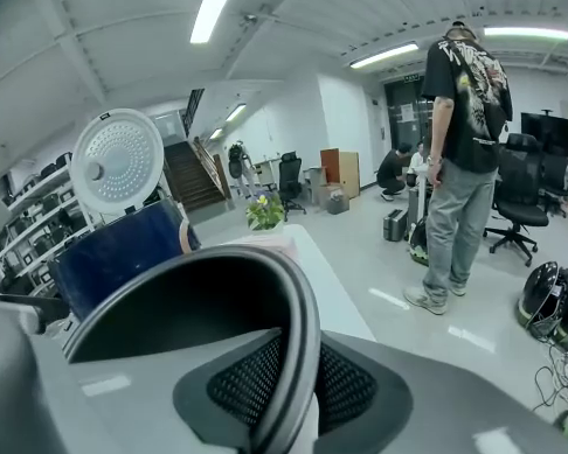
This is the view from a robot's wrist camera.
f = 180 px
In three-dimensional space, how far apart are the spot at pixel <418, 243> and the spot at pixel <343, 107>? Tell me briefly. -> ~3.02 m
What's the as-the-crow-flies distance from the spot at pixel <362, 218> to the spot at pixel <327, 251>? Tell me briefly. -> They're about 0.92 m apart.
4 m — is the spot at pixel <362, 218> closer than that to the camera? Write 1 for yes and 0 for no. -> 1
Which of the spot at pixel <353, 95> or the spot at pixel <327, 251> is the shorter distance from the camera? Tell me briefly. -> The spot at pixel <327, 251> is the nearer one.
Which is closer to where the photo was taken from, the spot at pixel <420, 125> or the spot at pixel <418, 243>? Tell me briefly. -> Going with the spot at pixel <418, 243>.
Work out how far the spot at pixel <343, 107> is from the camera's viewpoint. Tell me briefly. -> The spot at pixel <343, 107> sits about 3.00 m away.
